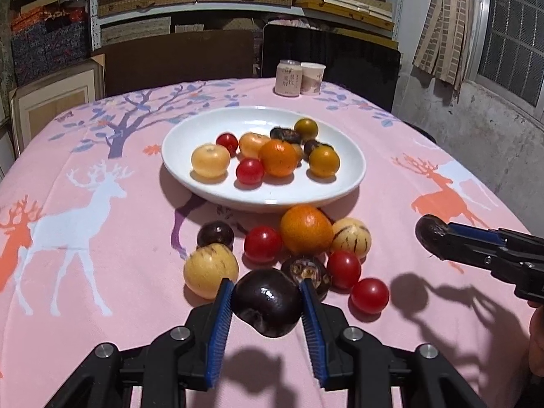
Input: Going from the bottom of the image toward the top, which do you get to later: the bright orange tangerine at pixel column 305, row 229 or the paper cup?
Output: the paper cup
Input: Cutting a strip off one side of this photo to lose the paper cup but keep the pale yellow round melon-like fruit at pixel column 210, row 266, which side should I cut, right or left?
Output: right
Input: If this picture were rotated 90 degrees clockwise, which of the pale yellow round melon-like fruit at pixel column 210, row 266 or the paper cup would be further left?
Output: the pale yellow round melon-like fruit
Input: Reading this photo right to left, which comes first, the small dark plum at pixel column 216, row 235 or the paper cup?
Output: the paper cup
